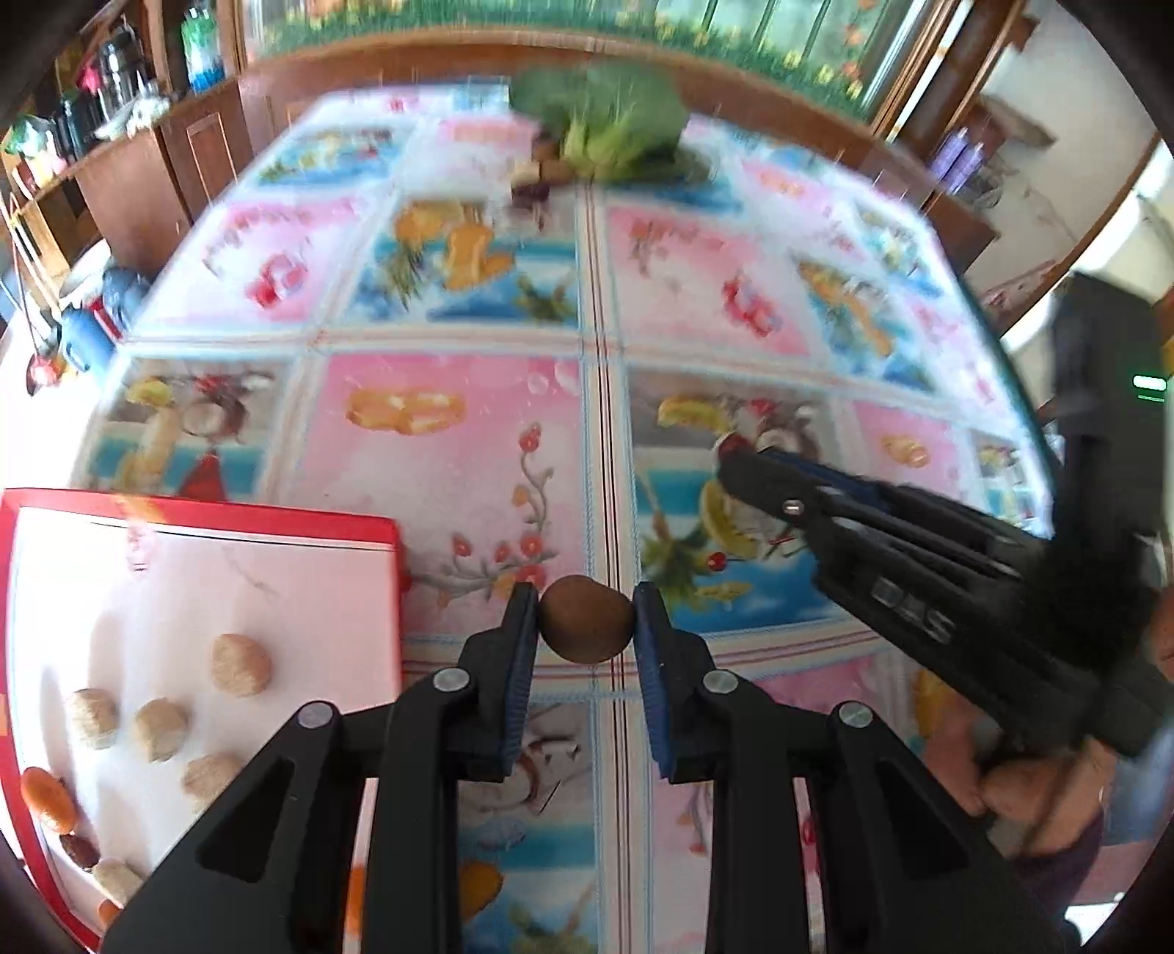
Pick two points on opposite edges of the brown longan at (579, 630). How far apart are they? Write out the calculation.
Real size ≈ 2.2 cm
Endpoints: (566, 660), (601, 583)
Size in the image = √((601 − 566)² + (660 − 583)²) = 85 px
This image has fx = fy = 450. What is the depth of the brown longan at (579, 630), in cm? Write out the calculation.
Depth = focal length × real size / size in the image = 450 × 2.2 / 85 = 11.6 cm
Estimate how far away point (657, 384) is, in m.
0.20
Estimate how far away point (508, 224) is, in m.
0.24
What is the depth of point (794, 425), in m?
0.21
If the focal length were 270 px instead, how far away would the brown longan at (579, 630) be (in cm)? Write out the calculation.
Depth = focal length × real size / size in the image = 270 × 2.2 / 85 = 7.0 cm
